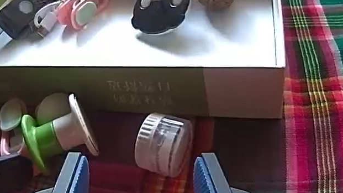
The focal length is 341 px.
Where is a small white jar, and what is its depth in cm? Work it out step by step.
Position in the image: (164, 144)
Edge pixels: (156, 173), (170, 115)
Span in the image = √((170 − 156)² + (173 − 115)²) = 60 px
Actual span ≈ 2.7 cm
Distance from the camera = focal length × actual span / span in the image = 341 × 2.7 / 60 = 15.3 cm
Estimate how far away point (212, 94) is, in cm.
16.1
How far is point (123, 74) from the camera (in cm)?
16.8
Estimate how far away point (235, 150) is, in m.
0.158
